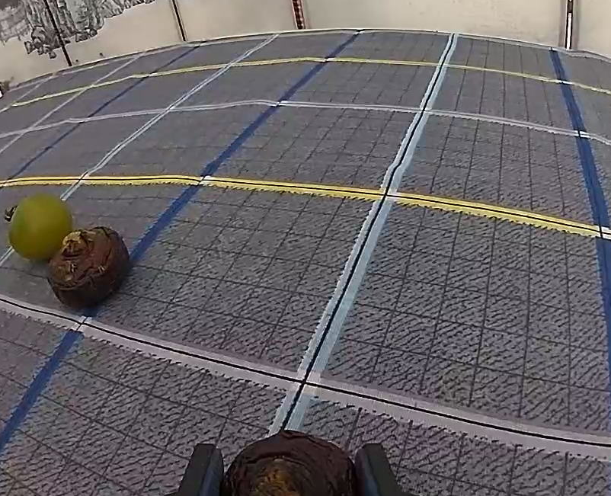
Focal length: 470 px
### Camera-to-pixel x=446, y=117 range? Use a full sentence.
The camera sees pixel x=446, y=117 at a depth of 29.9 cm.

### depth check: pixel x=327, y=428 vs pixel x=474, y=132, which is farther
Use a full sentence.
Of pixel x=327, y=428 and pixel x=474, y=132, the one farther from the camera is pixel x=474, y=132.

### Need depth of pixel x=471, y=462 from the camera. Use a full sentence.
The depth of pixel x=471, y=462 is 12.2 cm.

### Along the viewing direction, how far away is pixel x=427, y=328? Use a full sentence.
From where the picture was taken, pixel x=427, y=328 is about 16.5 cm away.

